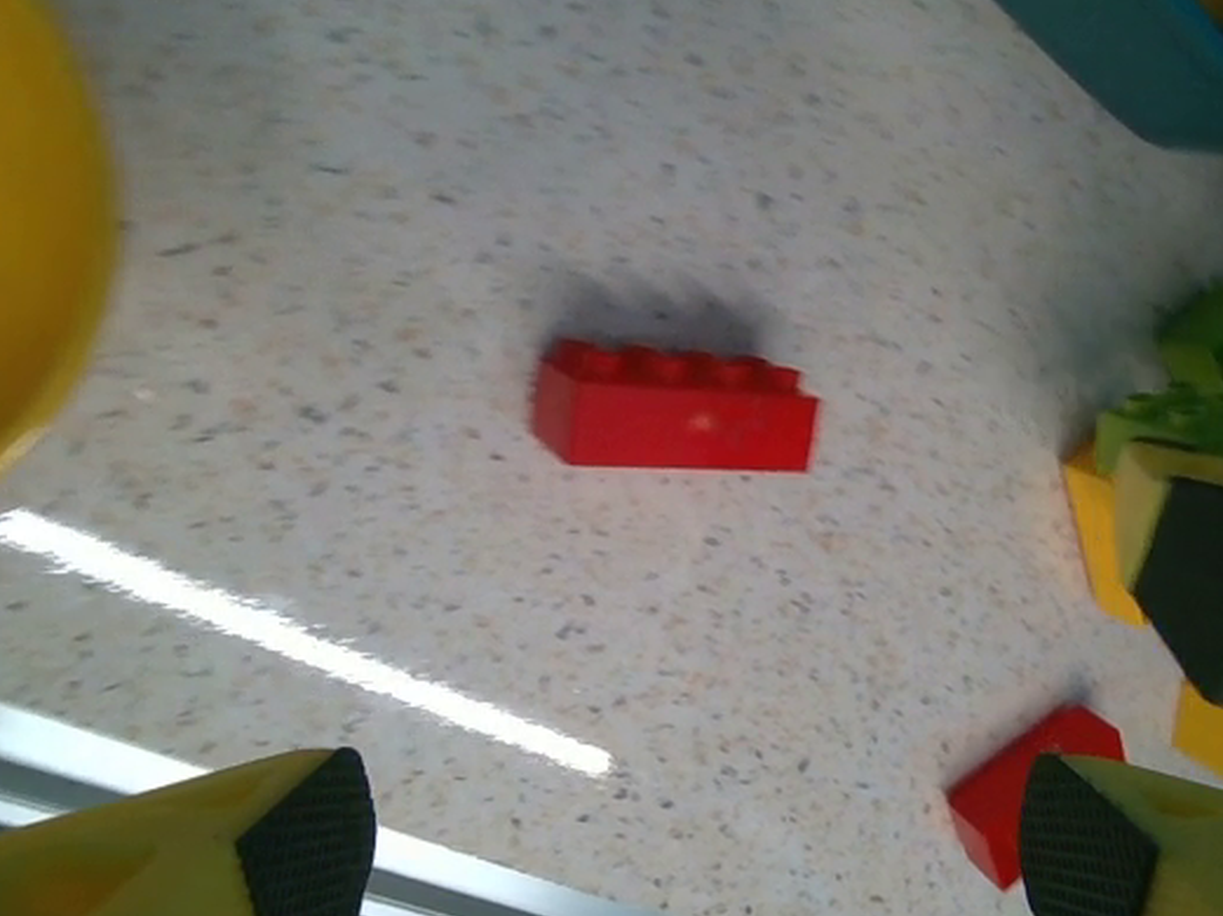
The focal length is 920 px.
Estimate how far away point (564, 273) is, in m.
0.220
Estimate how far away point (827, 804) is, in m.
0.304
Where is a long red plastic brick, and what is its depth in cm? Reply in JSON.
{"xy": [632, 407], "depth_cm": 20.2}
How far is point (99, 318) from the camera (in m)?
0.134
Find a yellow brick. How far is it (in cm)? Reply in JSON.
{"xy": [1092, 494], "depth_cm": 29.9}
